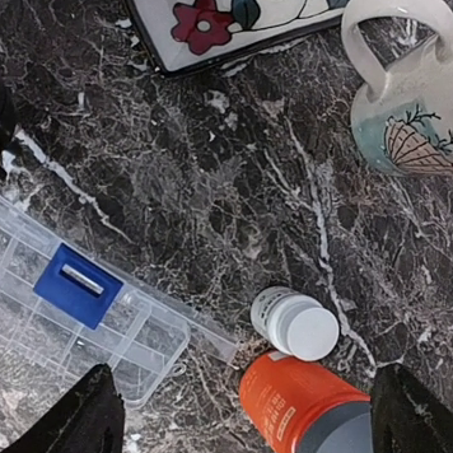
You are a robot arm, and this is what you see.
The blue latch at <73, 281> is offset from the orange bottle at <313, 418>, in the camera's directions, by 3 in left, 3 in up and 1 in back.
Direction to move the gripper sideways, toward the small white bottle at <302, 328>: right.
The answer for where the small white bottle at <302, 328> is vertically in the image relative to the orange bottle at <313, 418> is up.
